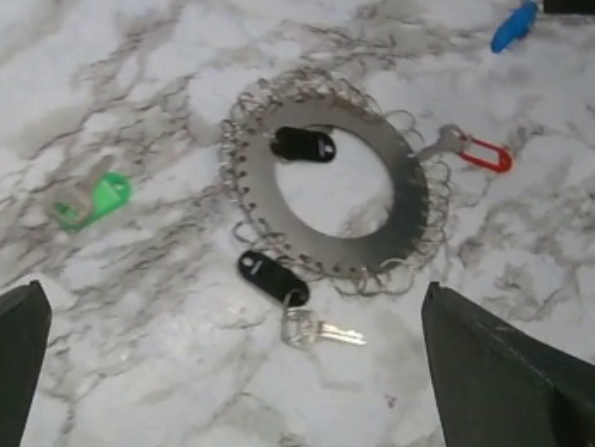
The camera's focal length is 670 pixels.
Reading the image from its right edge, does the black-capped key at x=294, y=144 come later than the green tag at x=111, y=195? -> no
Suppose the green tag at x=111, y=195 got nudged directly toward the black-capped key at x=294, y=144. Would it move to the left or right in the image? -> right
